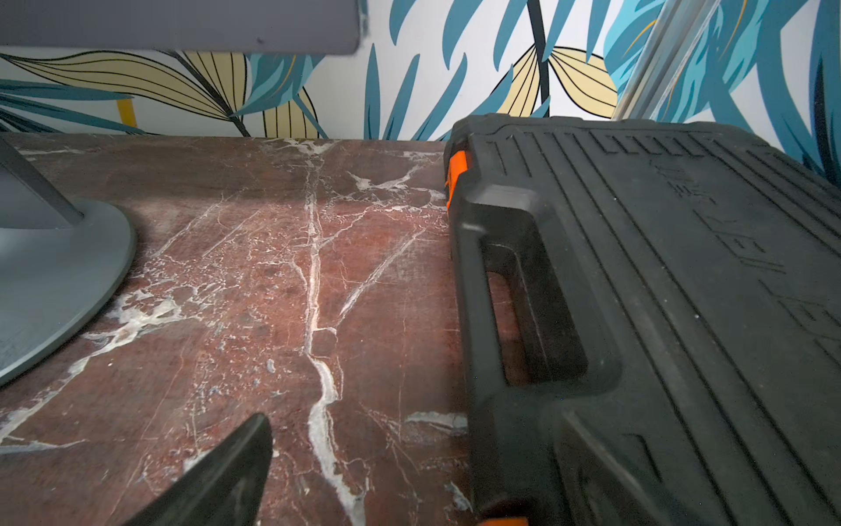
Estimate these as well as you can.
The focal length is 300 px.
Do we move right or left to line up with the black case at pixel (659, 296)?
right
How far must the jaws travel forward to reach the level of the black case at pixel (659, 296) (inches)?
2.3 in
